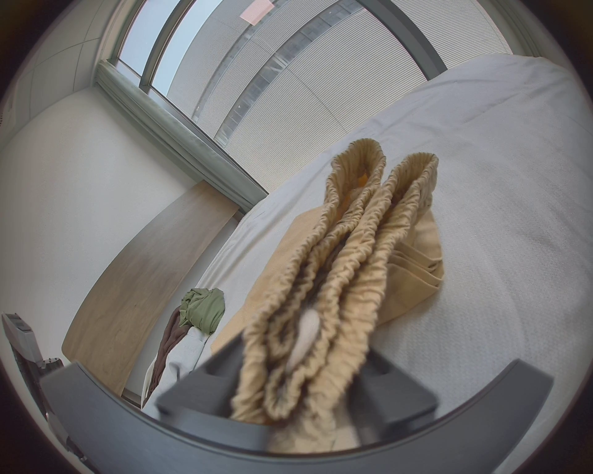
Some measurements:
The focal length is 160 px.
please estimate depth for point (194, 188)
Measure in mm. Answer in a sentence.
From the lens, point (194, 188) is about 1076 mm away.
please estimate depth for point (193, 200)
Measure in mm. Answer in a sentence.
From the lens, point (193, 200) is about 1034 mm away.
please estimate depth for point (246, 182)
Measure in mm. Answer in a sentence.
From the lens, point (246, 182) is about 1126 mm away.
